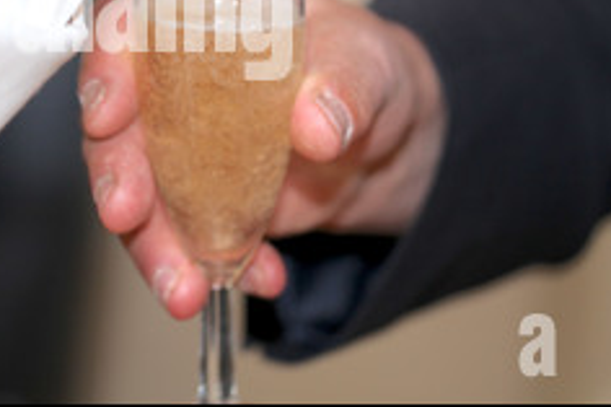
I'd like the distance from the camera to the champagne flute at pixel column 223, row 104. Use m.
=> 0.567 m
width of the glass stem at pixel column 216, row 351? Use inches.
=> 0.4 in
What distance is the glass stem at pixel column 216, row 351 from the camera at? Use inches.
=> 23.9 in
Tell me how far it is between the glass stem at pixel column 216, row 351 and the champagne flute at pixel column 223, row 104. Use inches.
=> 3.8 in
